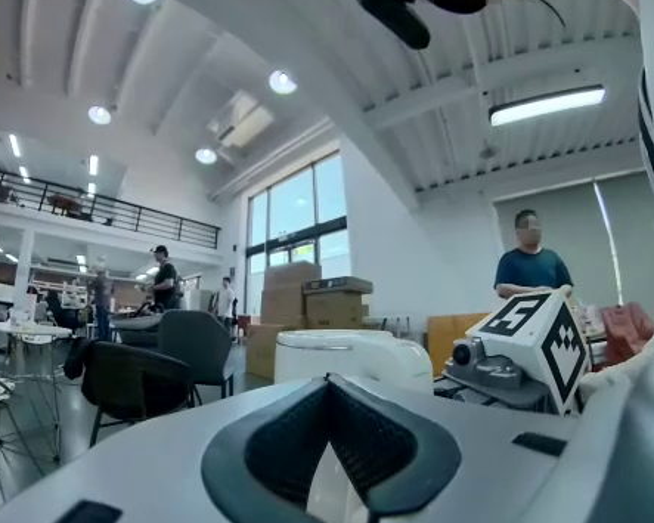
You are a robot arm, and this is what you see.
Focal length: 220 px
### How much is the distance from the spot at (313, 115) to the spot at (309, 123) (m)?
0.19 m.

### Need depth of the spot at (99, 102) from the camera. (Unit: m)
2.97 m.

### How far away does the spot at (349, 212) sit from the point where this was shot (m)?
4.19 m.

